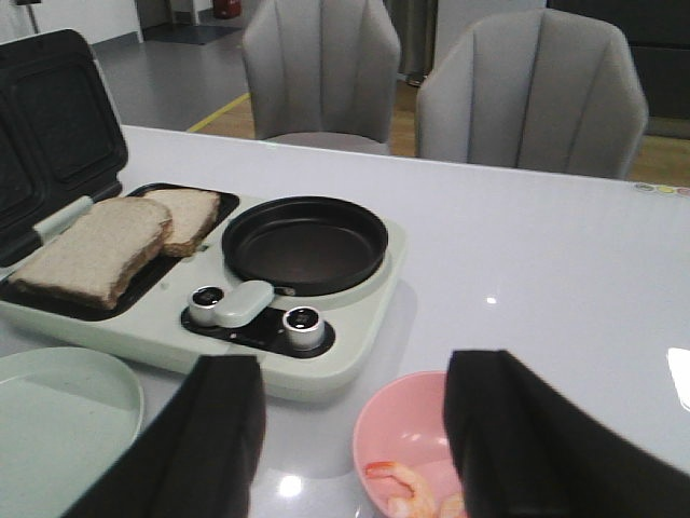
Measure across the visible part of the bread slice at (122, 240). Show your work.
True span: about 12.9 cm
Edge pixels: (55, 296), (164, 206)
Span in the image = sqrt((164 - 55)^2 + (296 - 206)^2) = 141 px
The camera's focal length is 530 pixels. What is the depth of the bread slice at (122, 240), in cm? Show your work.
Distance = focal length * true span / span in the image = 530 * 12.9 / 141 = 48.5 cm
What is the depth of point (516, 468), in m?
0.079
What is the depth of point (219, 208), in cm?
60.7
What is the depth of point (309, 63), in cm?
172.2
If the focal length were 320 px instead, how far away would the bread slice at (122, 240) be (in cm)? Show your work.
Distance = focal length * true span / span in the image = 320 * 12.9 / 141 = 29.3 cm
